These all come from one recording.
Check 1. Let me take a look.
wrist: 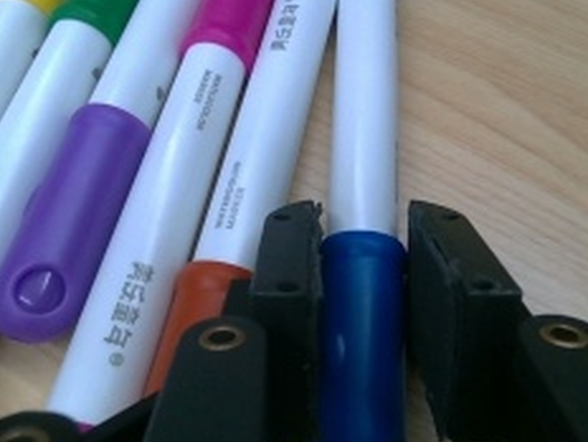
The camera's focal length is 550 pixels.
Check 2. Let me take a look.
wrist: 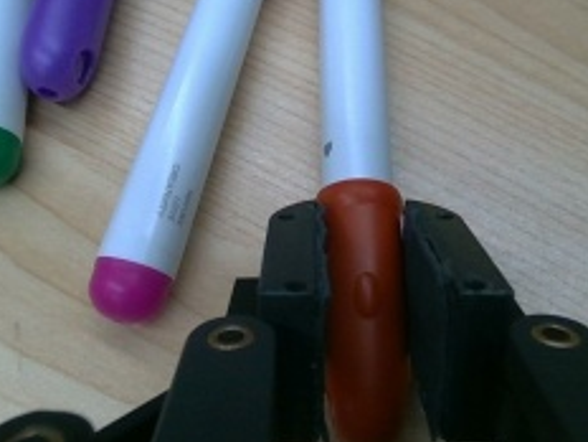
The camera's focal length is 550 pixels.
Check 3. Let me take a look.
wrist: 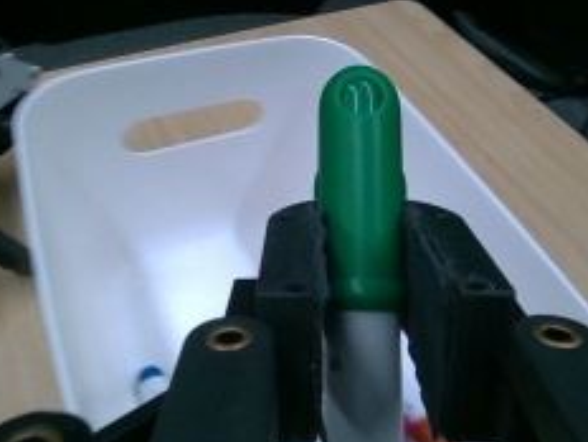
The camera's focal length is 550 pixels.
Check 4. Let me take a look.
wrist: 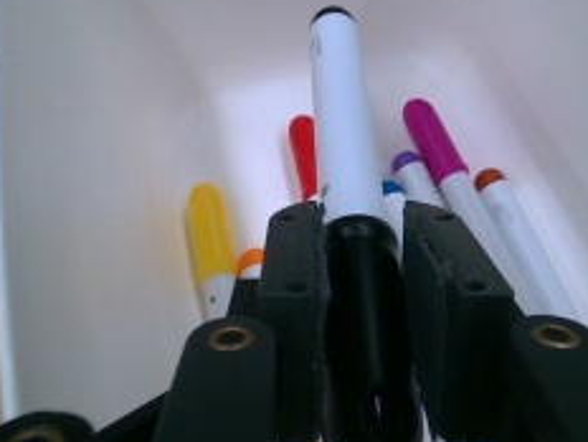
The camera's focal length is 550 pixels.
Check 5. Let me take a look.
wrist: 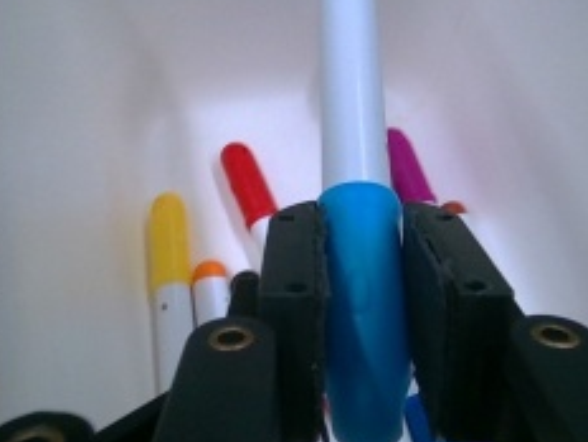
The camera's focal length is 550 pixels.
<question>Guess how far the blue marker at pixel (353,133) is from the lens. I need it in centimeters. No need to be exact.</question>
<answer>13 centimeters</answer>
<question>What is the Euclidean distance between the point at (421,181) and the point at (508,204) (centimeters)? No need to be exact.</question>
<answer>4 centimeters</answer>
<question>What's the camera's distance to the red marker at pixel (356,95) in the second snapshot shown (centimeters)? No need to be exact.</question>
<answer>10 centimeters</answer>
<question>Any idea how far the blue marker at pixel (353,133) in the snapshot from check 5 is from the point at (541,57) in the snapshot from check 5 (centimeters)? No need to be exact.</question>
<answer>12 centimeters</answer>
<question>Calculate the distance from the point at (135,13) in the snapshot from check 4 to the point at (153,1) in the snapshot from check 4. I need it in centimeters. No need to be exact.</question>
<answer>1 centimeter</answer>
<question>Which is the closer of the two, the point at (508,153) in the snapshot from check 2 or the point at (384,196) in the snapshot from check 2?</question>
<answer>The point at (384,196) in the snapshot from check 2</answer>
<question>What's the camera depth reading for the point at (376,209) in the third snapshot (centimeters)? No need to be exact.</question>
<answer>10 centimeters</answer>
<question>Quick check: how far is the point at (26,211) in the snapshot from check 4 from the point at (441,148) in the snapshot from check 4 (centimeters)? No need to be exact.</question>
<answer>19 centimeters</answer>
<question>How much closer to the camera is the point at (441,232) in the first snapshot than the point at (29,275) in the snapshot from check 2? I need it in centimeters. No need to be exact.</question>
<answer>3 centimeters</answer>
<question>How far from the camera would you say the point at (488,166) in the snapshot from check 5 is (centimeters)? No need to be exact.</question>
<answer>25 centimeters</answer>
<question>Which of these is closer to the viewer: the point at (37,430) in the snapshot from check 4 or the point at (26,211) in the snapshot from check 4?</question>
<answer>The point at (37,430) in the snapshot from check 4</answer>
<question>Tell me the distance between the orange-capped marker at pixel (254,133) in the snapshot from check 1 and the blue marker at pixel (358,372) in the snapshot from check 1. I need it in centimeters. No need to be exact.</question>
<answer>5 centimeters</answer>
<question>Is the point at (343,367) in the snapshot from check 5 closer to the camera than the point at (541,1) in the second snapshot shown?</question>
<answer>Yes</answer>
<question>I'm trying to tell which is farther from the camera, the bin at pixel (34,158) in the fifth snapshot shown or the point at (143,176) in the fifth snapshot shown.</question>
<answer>The point at (143,176) in the fifth snapshot shown</answer>
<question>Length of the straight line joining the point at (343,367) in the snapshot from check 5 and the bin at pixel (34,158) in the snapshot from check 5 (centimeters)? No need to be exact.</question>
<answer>9 centimeters</answer>
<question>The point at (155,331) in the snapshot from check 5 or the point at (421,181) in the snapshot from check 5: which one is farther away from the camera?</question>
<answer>The point at (421,181) in the snapshot from check 5</answer>
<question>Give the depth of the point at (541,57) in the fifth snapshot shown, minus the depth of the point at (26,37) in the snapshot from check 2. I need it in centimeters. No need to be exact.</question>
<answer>9 centimeters</answer>
